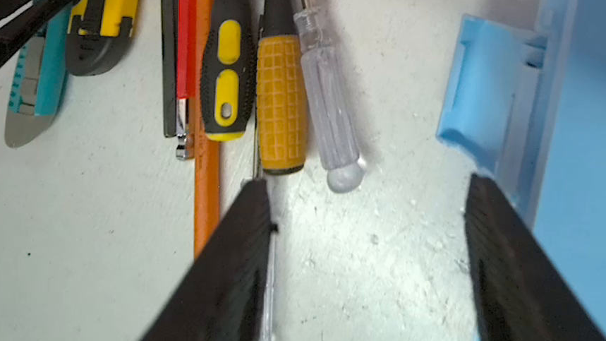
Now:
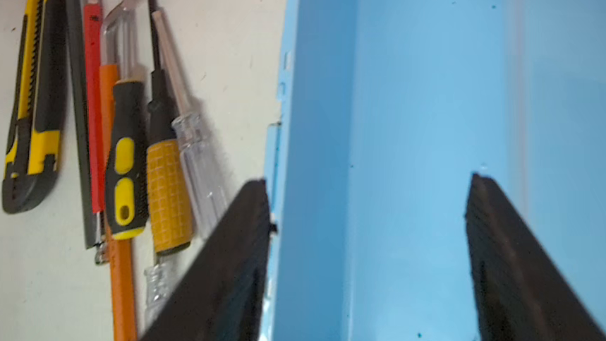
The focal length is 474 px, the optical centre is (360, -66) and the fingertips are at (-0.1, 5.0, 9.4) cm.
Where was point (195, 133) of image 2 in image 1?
[322, 35]
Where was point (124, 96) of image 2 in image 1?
out of view
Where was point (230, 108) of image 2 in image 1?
[369, 13]
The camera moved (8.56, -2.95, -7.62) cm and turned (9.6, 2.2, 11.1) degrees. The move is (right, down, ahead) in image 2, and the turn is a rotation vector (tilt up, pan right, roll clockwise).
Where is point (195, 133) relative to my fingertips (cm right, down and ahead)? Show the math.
Same point in image 1: (322, 35)
Lens distortion: small
With the camera's turn undone = (322, 35) rotated by (-9.6, -2.2, -11.1) degrees = (330, 130)
Shift in x = 330 − 195 = 135 px
Pixels from centre = 330 − 360 = -30 px
Depth = (focal length × move right − pixels from centre × move ahead) ÷ shift = (474 × 8.56 − (-30) × (-7.62)) ÷ 135 = (4057.44 − 228.6) ÷ 135 = 3828.84 ÷ 135 = 28.4 cm
Right of the camera ≈ -9.8 cm
Down from the camera ≈ 11.2 cm
Offset = (right, down, depth) − fingertips = (-9.8, 11.2, 28.4) − (-0.1, 5.0, 9.4) = (-9.7, 6.2, 19.0) cm
Is that point where the fingertips would close? no
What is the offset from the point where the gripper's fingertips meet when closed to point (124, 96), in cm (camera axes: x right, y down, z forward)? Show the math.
Same point in image 1: out of view, so can't triangulate
Estimated depth ≈ 30.2 cm
Right of the camera ≈ -15.0 cm
Down from the camera ≈ 9.6 cm
Offset = (right, down, depth) − fingertips = (-15.0, 9.6, 30.2) − (-0.1, 5.0, 9.4) = (-14.9, 4.6, 20.8) cm
Is that point where the fingertips would close? no
